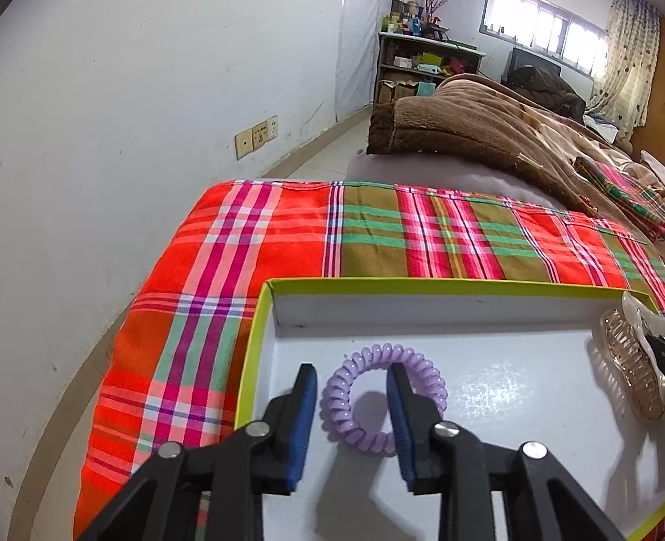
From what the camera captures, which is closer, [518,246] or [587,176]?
[518,246]

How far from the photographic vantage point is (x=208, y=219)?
21.0 centimetres

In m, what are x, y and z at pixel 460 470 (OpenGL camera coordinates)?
(0.030, -0.047, -0.054)

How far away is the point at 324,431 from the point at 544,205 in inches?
14.51

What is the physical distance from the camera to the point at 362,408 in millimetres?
121

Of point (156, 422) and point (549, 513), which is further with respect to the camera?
point (156, 422)

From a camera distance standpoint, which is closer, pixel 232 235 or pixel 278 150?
pixel 232 235

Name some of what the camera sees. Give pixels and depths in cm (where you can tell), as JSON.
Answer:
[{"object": "lilac spiral hair tie", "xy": [384, 399]}, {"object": "shallow box", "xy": [403, 285], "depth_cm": 13.7}]

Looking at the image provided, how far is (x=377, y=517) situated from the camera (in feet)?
0.284

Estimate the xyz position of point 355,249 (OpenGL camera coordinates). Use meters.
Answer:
(0.014, 0.013, -0.188)

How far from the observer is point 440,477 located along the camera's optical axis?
0.058 meters

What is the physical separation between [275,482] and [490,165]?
15.32 inches

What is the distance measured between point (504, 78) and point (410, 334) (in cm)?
231.8

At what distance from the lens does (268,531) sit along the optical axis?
0.082 meters

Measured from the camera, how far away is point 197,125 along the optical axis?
720 millimetres

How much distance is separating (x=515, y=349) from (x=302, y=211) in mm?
169

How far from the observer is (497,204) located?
24.2cm

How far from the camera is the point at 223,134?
83.3cm
